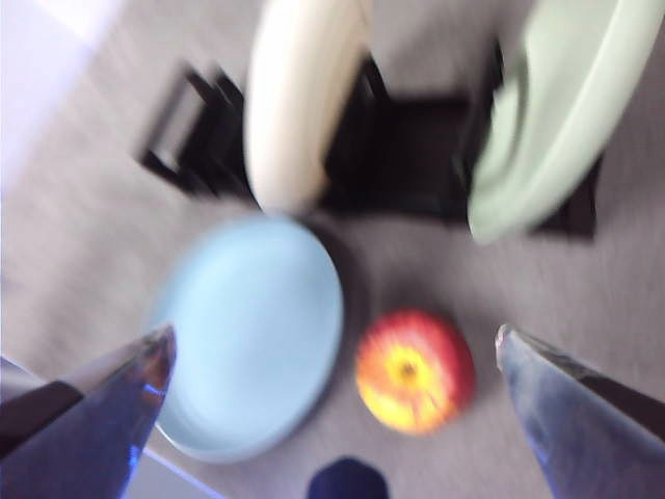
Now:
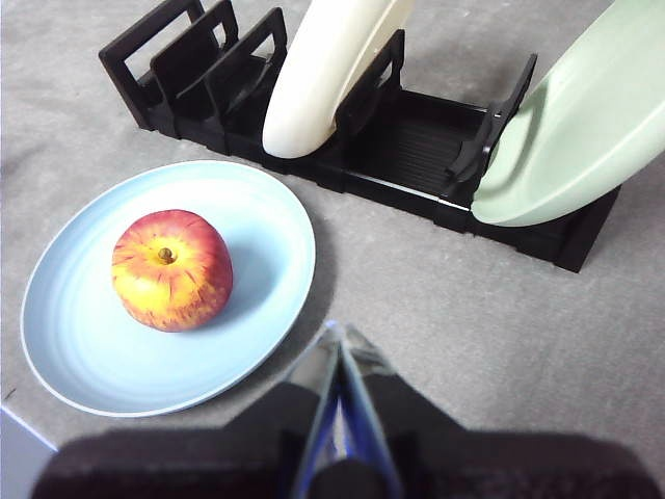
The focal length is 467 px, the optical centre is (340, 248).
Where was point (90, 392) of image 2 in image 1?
[207, 440]
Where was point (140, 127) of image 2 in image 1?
[190, 198]
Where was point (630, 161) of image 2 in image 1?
[558, 184]
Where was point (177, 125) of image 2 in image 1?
[215, 191]
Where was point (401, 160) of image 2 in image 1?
[407, 168]
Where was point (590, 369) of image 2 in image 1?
[613, 343]
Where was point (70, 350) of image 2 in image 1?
[186, 408]
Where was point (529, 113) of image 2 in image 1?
[513, 85]
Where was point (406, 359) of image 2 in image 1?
hidden
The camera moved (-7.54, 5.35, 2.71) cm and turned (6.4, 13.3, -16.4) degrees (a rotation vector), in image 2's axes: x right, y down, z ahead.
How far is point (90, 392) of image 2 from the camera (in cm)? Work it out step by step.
Same point in image 1: (207, 440)
Lens distortion: small
Corrected for the turn = (207, 440) rotated by (-6.4, -13.3, 16.4) degrees = (0, 460)
Shift in x = 0 - 90 = -90 px
Pixels from centre = 0 - 340 = -340 px
Depth = (focal length * move right - pixels from centre * move ahead) / shift = (467 * (-7.54) - (-340) * 2.71) / (-90) = (-3521.18 - (-921.4)) / (-90) = -2599.78 / (-90) = 28.9 cm
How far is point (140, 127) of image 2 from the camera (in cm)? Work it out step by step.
Same point in image 1: (190, 198)
Lens distortion: small
Corrected for the turn = (190, 198) rotated by (-6.4, -13.3, 16.4) degrees = (78, 187)
Shift in x = 78 - 140 = -62 px
Pixels from centre = 78 - 340 = -262 px
Depth = (focal length * move right - pixels from centre * move ahead) / shift = (467 * (-7.54) - (-262) * 2.71) / (-62) = (-3521.18 - (-710.02)) / (-62) = -2811.16 / (-62) = 45.3 cm
